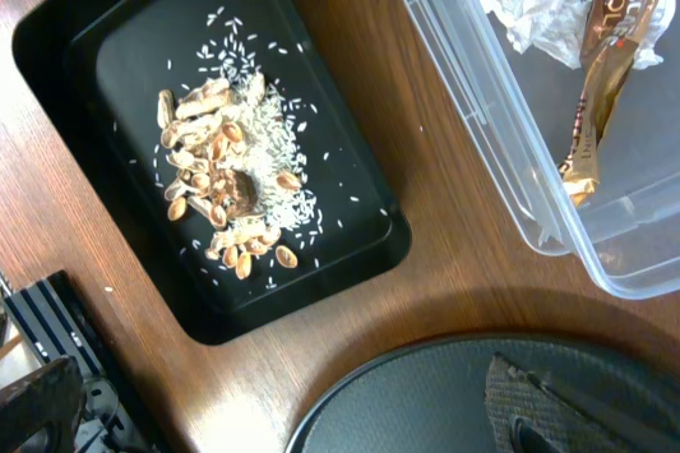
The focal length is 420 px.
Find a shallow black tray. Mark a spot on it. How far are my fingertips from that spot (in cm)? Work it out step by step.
Where the fingertips would meet: at (283, 376), depth ≈ 9.5 cm
Shallow black tray: at (96, 49), depth ≈ 31.3 cm
Ahead = object depth - fingertip depth = 31.3 - 9.5 = 21.8 cm
Right of the fingertips ≈ -14.5 cm
Down from the fingertips ≈ -17.2 cm
Distance = sqrt(ahead^2 + right^2 + down^2) = sqrt(21.8^2 + (-14.5)^2 + (-17.2)^2) = 31.3 cm
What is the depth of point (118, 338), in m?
0.38
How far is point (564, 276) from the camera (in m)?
0.30
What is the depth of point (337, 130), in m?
0.30
